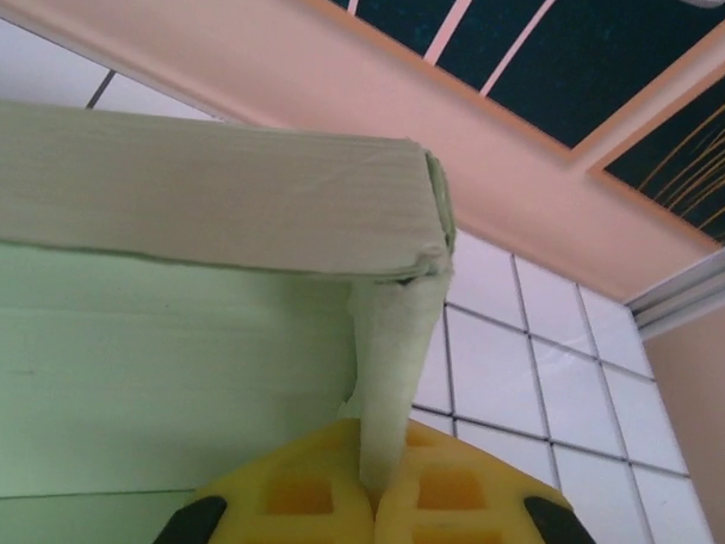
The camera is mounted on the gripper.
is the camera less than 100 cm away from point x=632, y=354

yes

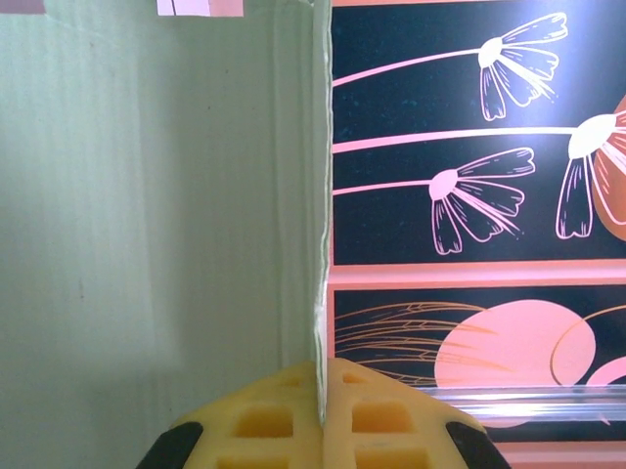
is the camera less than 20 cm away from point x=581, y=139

no

